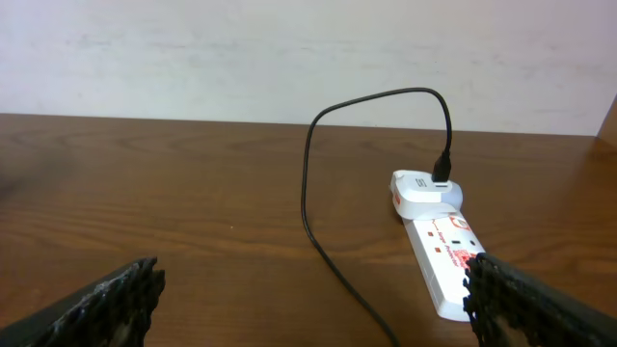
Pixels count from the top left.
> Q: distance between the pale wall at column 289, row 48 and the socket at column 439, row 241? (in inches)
15.8
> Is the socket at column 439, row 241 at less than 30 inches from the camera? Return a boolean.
true
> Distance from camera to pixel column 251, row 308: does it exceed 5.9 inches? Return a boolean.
true
